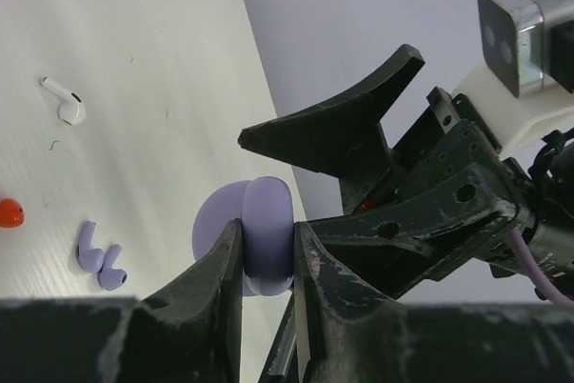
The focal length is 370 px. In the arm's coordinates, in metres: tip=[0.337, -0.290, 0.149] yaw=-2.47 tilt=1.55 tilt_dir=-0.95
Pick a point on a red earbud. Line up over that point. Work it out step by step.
Red earbud: pixel (7, 213)
Where the gripper would land: (24, 280)
Offset right in the image: about -0.028 m
Offset up in the image: about 0.023 m
Image right, in the arm's axes = (cos(yaw), sin(yaw)) = (cos(-2.47), sin(-2.47)) = (-0.783, -0.622)
Image up, in the arm's axes = (-sin(yaw), cos(yaw)) = (0.622, -0.783)
Move = offset right * image right + offset up * image up = -0.028 * (-0.783, -0.622) + 0.023 * (0.622, -0.783) = (0.036, -0.001) m
Target = tip + move = (0.337, -0.290) + (0.036, -0.001) = (0.373, -0.291) m
Length of the move = sqrt(0.036^2 + (-0.001)^2) = 0.036 m
Lined up already (within 0.02 m)? 0.036 >= 0.02, so no
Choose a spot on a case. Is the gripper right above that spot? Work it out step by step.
Case: pixel (267, 232)
Where the gripper would land: (24, 280)
Offset right in the image: about -0.010 m, ignoring height (the point only appears right of the landing spot because of the viewpoint)
Offset up in the image: about -0.008 m, ignoring height (the point only appears above the landing spot because of the viewpoint)
Image right, in the arm's axes = (cos(yaw), sin(yaw)) = (cos(-2.47), sin(-2.47)) = (-0.783, -0.622)
Image up, in the arm's axes = (-sin(yaw), cos(yaw)) = (0.622, -0.783)
Move = offset right * image right + offset up * image up = -0.010 * (-0.783, -0.622) + (-0.008) * (0.622, -0.783) = (0.003, 0.012) m
Target = tip + move = (0.337, -0.290) + (0.003, 0.012) = (0.340, -0.278) m
Length of the move = sqrt(0.003^2 + 0.012^2) = 0.012 m
Lined up (within 0.02 m)? 0.012 < 0.02, so yes
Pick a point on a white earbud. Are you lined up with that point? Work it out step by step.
White earbud: pixel (68, 100)
Where the gripper would land: (24, 280)
Offset right in the image: about -0.025 m, ignoring height (the point only appears right of the landing spot because of the viewpoint)
Offset up in the image: about 0.108 m
Image right, in the arm's axes = (cos(yaw), sin(yaw)) = (cos(-2.47), sin(-2.47)) = (-0.783, -0.622)
Image up, in the arm's axes = (-sin(yaw), cos(yaw)) = (0.622, -0.783)
Move = offset right * image right + offset up * image up = -0.025 * (-0.783, -0.622) + 0.108 * (0.622, -0.783) = (0.087, -0.069) m
Target = tip + move = (0.337, -0.290) + (0.087, -0.069) = (0.424, -0.359) m
Length of the move = sqrt(0.087^2 + (-0.069)^2) = 0.111 m
Lined up (within 0.02 m)? 0.111 >= 0.02, so no
